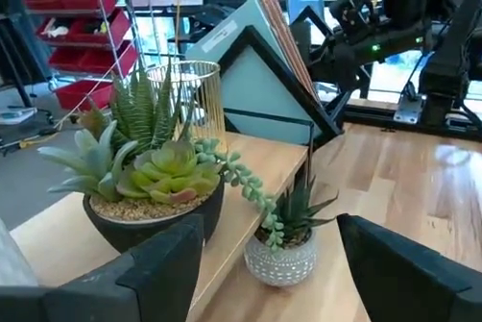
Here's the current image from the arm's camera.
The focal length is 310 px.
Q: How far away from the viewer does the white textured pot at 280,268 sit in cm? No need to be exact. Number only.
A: 37
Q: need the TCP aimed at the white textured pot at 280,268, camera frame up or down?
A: down
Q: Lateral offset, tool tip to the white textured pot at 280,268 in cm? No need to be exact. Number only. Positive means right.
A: 3
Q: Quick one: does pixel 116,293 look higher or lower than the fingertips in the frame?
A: lower
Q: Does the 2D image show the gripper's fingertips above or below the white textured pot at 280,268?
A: above
